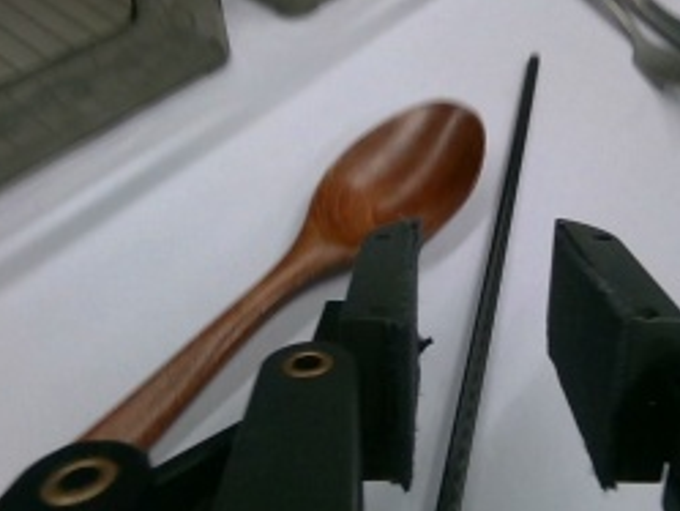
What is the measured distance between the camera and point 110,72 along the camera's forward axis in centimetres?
20.0

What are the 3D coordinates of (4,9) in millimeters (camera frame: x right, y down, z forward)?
(-132, -99, 256)

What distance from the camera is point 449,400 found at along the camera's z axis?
0.504ft

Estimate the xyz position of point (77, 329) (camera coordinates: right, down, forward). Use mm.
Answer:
(-69, 20, 172)

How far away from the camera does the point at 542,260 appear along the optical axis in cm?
17.7

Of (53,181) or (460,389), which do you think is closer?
(460,389)

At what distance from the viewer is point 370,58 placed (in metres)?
0.236

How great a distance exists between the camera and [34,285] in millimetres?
181

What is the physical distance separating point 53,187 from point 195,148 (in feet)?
0.145

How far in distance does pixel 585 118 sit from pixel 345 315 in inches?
6.86

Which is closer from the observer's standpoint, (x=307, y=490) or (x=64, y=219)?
(x=307, y=490)

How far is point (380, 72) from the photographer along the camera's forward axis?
0.231 m

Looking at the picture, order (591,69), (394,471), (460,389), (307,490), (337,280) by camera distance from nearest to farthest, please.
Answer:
(307,490) → (394,471) → (460,389) → (337,280) → (591,69)

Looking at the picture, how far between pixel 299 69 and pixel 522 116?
88 mm

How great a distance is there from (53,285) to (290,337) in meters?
0.069

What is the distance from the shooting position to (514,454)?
14.4 centimetres

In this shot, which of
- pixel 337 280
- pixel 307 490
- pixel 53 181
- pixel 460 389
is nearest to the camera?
pixel 307 490

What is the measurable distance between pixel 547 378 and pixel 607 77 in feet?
0.453

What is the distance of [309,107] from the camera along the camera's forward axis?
0.220 metres

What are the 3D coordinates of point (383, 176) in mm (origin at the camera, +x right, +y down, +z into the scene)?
(14, -24, 178)

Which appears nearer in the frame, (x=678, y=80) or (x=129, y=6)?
(x=129, y=6)

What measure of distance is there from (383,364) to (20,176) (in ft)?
0.549

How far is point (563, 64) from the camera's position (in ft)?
0.761
